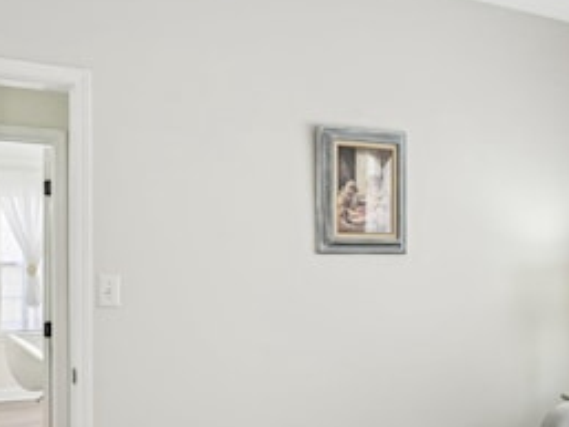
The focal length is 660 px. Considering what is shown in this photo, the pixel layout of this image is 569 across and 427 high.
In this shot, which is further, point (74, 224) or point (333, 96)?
point (333, 96)

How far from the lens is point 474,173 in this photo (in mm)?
3408

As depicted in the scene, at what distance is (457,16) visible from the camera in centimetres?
345

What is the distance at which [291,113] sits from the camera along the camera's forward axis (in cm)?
300

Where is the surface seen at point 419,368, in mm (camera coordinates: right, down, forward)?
(670, 770, 3144)

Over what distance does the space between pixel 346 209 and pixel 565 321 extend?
1.52 metres

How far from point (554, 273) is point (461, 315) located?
0.68 metres

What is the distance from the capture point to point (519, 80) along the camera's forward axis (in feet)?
11.8

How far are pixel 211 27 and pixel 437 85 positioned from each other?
1179 mm

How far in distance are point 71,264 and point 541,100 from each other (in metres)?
2.62

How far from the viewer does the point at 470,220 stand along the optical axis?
3.36 meters

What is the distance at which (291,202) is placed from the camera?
9.69 feet

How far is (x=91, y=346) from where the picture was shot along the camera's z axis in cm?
250

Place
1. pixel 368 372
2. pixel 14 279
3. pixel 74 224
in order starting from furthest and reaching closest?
pixel 14 279, pixel 368 372, pixel 74 224

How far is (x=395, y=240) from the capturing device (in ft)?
10.3

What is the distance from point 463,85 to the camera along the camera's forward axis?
3.43 meters

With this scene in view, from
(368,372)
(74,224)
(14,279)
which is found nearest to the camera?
(74,224)

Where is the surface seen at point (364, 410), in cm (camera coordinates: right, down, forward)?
(38, 93, 299)

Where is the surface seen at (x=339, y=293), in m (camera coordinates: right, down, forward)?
(0.26, 0.38, 3.00)

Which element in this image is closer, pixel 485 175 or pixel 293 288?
pixel 293 288

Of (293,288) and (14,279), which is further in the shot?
(14,279)

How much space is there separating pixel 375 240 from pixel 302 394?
80cm

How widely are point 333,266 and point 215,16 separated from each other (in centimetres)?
118
